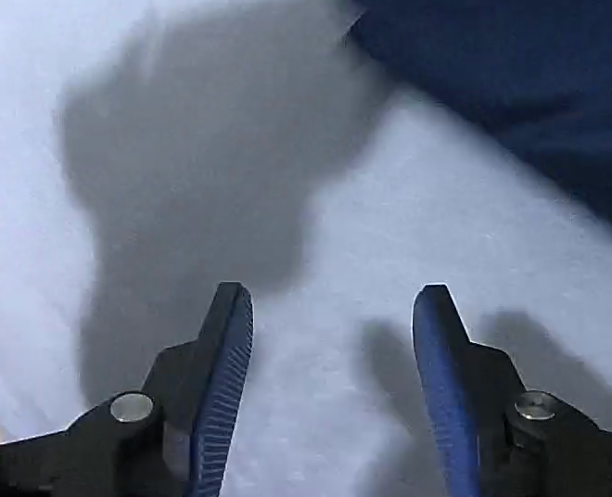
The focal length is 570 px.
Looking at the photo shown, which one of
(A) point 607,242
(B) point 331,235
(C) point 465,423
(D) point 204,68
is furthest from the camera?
(D) point 204,68

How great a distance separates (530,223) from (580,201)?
19 mm

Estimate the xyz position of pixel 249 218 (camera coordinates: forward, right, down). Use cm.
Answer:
(23.5, -2.3, -1.2)

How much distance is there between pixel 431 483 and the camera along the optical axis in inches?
6.99

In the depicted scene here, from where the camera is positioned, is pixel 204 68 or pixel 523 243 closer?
pixel 523 243

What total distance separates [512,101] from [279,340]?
4.81 inches

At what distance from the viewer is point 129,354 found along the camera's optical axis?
23.9cm

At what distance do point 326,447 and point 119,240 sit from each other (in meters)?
0.136

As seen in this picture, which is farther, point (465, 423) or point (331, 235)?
point (331, 235)

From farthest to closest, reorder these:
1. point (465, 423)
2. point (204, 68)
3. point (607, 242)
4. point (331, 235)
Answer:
point (204, 68)
point (331, 235)
point (607, 242)
point (465, 423)

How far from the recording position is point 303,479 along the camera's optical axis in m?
0.195

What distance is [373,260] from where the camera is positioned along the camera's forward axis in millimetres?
209

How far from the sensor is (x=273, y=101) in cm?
24.9

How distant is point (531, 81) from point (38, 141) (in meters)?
0.268

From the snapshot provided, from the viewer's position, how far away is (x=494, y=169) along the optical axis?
0.199m

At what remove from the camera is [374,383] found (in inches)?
7.73

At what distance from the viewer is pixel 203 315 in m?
0.230

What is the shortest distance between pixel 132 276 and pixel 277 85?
0.358 feet

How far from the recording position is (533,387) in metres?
0.173

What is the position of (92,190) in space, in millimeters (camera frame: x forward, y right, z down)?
(276, -109, -27)

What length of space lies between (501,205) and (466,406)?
12.4 centimetres

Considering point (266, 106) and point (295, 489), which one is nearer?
point (295, 489)

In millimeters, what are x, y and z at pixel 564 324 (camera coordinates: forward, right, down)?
(174, 84, 28)
